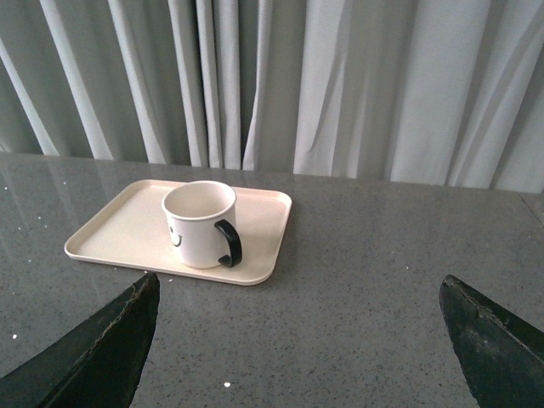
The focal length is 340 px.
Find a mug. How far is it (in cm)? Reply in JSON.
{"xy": [200, 223], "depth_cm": 40.1}
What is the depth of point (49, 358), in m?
0.07
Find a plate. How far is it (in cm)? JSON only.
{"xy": [128, 230], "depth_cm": 51.8}
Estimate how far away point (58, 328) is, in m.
0.37
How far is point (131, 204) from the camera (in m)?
0.58
